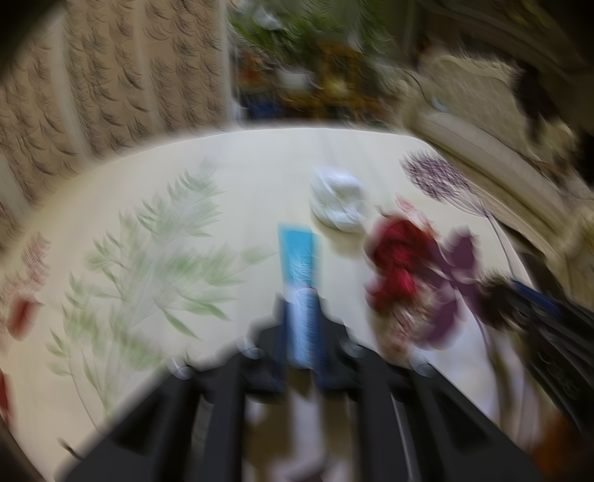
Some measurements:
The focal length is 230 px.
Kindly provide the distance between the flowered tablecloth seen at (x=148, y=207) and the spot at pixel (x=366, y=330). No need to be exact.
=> 22 cm
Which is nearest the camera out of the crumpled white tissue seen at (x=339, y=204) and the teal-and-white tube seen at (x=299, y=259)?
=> the teal-and-white tube
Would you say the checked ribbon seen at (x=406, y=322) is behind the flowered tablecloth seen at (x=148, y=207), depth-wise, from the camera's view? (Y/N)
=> N
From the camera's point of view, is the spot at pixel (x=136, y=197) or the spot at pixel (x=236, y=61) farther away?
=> the spot at pixel (x=236, y=61)
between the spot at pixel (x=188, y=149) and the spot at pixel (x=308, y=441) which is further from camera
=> the spot at pixel (x=188, y=149)
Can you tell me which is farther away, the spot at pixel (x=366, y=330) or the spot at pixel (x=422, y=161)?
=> the spot at pixel (x=422, y=161)
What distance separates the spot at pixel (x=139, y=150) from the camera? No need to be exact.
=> 28 cm
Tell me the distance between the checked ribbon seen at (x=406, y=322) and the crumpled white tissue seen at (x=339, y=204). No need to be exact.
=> 9 cm
